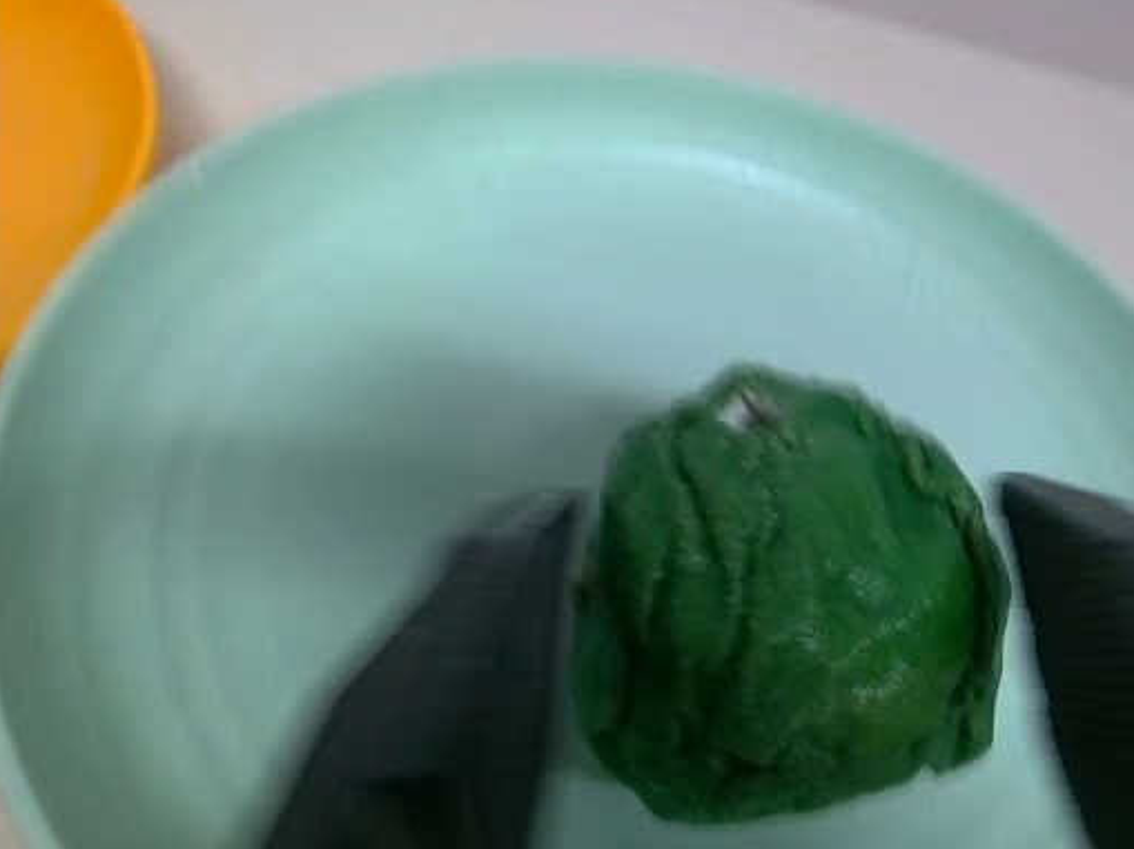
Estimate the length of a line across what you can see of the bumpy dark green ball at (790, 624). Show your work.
Physical size ≈ 5.0 cm
Edges: (790, 377), (790, 814)
Size in the image = 814 − 377 = 437 px
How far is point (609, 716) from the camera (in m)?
0.097
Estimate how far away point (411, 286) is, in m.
0.169
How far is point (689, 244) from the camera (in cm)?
19.5
